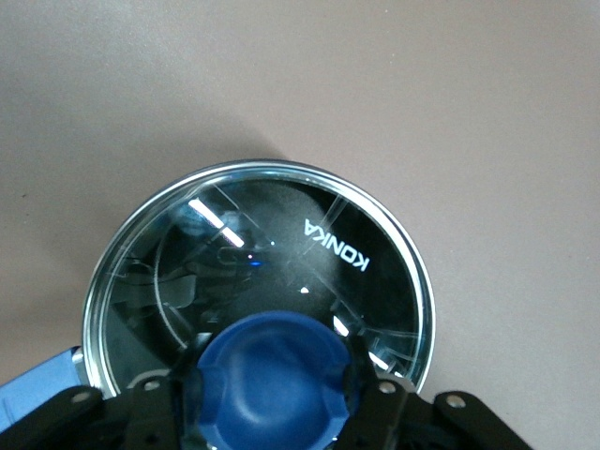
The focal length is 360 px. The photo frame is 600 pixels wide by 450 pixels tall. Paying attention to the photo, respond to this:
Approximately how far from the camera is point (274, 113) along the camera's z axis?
0.804ft

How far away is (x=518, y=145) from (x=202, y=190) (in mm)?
237

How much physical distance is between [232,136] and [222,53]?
0.173ft

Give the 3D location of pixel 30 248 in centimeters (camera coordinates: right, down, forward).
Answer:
(-18.0, 1.3, 23.8)

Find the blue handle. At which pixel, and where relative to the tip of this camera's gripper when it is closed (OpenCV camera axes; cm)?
(33,398), offset (-11.8, 1.8, 0.7)

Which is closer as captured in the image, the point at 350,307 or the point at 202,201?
the point at 202,201

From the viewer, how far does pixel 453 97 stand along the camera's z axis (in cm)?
26.0

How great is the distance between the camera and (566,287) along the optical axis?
11.69 inches

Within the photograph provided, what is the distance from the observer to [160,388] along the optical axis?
111 mm

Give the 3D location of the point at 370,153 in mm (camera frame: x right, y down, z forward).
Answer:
(48, -54, 258)

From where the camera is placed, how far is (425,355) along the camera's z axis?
19.0cm

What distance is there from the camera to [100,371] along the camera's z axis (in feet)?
0.555

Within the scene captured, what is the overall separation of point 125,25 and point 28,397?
8.45 inches

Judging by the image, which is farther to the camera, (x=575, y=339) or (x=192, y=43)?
(x=575, y=339)

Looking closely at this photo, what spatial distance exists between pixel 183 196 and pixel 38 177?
0.133 meters

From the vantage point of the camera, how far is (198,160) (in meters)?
0.243

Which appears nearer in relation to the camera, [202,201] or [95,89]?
[202,201]

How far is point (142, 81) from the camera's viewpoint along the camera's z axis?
23.1cm
